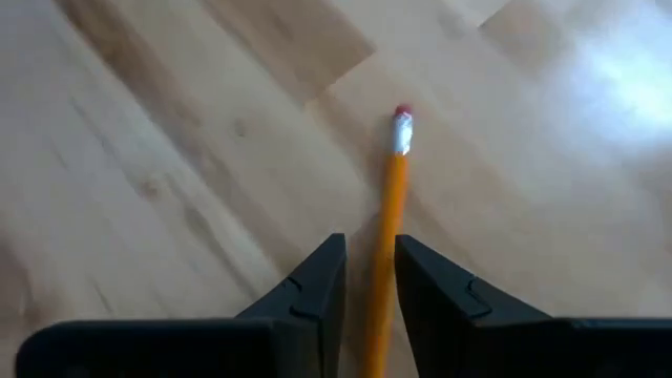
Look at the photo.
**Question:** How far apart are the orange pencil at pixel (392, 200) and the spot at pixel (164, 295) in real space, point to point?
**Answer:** 8.2 cm

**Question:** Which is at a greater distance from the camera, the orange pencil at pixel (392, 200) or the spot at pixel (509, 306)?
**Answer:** the orange pencil at pixel (392, 200)

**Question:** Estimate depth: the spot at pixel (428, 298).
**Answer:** 7.6 cm

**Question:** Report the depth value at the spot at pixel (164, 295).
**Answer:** 10.8 cm

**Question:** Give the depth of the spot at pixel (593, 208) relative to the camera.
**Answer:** 13.7 cm

